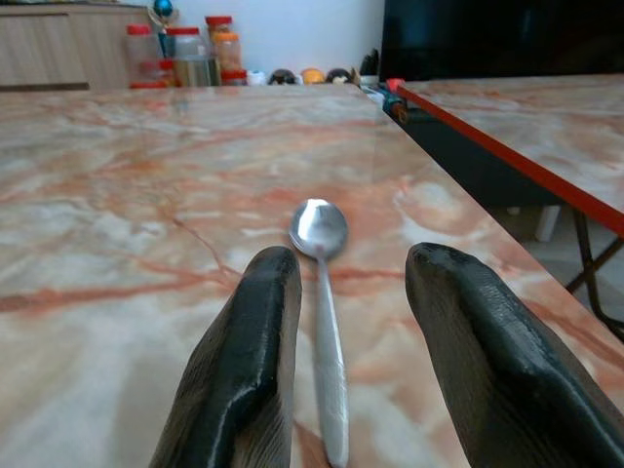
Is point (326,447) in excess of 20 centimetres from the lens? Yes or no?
no
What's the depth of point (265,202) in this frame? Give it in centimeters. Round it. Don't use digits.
thirty-four centimetres
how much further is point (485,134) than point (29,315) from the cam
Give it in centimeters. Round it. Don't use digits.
thirty centimetres
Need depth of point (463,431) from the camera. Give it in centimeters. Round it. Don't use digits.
eight centimetres
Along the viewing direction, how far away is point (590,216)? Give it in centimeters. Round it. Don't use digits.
thirty-four centimetres
